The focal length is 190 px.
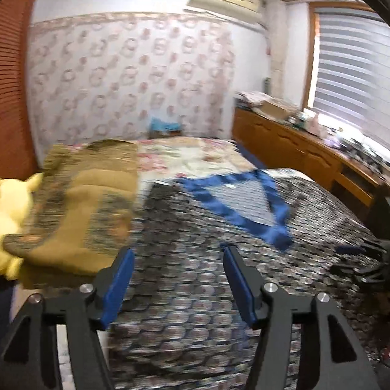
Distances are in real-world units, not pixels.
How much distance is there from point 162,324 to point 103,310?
0.411 feet

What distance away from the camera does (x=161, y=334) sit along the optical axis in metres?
0.143

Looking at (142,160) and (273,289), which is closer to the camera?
(273,289)

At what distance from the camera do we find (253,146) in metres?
1.986

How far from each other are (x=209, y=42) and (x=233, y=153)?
1.406m

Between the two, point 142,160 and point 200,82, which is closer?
point 142,160

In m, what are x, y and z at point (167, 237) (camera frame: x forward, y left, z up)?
(0.250, 0.038, -0.058)

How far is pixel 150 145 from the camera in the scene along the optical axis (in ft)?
4.190

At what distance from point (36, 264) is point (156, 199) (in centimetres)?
21.2

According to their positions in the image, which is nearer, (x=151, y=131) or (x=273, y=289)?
(x=273, y=289)

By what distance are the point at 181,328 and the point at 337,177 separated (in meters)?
1.433

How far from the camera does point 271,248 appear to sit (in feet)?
0.860

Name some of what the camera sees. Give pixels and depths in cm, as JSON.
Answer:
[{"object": "wooden cabinet", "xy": [305, 151], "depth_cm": 134.5}, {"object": "olive-brown blanket", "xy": [83, 212], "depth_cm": 20.3}, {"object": "flowered bedsheet", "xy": [197, 156], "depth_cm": 119.1}]

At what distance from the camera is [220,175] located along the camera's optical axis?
0.433m

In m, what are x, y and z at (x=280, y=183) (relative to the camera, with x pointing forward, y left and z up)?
(0.433, -0.211, 0.029)

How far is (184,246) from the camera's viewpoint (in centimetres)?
24.6

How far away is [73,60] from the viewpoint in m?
1.196

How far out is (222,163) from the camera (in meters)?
1.154
